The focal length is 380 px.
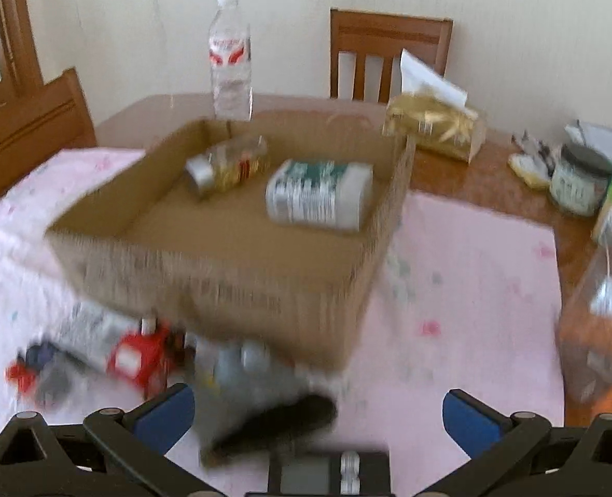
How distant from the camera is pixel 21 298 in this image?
312 mm

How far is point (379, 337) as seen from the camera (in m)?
0.267

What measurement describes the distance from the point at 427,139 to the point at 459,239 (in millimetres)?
204

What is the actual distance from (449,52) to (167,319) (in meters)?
1.214

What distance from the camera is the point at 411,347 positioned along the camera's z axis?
0.847 feet

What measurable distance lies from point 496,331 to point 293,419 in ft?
0.559

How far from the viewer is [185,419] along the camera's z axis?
0.113 meters

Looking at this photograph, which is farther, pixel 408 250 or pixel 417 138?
pixel 417 138

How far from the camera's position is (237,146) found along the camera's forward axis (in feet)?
1.304

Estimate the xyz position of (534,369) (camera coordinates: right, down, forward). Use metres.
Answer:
(0.166, 0.083, 0.234)

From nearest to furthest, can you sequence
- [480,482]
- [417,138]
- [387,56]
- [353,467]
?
[480,482]
[353,467]
[417,138]
[387,56]

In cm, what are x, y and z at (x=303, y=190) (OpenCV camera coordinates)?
(-0.2, -4.8, 32.0)

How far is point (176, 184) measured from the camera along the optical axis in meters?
0.419

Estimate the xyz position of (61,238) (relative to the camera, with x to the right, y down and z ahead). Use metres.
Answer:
(-0.184, -0.013, 0.251)

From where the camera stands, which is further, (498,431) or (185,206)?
(185,206)

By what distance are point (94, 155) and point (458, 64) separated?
109.2 cm

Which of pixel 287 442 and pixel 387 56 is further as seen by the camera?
pixel 387 56

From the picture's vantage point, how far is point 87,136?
2.127 feet

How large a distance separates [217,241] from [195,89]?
138.8cm

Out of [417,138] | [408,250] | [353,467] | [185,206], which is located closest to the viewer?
[353,467]

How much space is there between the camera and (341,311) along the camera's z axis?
0.651 ft

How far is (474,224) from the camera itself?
37.0cm

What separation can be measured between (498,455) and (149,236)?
347 mm
